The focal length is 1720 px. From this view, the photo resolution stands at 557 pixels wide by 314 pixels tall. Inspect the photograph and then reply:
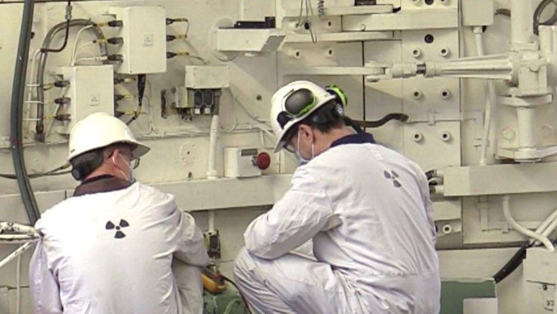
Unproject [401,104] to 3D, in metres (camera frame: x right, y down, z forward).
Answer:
(0.57, -0.24, 8.00)

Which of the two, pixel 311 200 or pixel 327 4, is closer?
pixel 311 200

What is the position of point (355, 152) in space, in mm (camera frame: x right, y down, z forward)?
(290, -17, 6534)

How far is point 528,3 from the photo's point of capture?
7830 mm

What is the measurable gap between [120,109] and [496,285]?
2.03m

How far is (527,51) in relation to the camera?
25.4 feet

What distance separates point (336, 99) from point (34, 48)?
1.38 metres

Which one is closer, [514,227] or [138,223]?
[138,223]

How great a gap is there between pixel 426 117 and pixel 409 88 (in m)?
0.16

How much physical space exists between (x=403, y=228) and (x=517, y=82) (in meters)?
1.54

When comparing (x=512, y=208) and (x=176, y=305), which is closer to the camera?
(x=176, y=305)

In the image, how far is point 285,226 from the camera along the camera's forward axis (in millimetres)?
6464

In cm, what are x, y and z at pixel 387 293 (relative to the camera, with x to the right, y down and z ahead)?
(40, 50, 641)

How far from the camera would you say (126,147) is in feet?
21.7

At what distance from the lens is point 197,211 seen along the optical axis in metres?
7.60

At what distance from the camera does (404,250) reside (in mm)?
6455

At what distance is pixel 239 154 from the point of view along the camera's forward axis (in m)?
7.66

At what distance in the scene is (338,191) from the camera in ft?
21.1

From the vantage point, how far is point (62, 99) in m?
7.29

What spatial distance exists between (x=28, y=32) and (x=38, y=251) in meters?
1.12

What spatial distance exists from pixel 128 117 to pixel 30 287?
3.66 feet
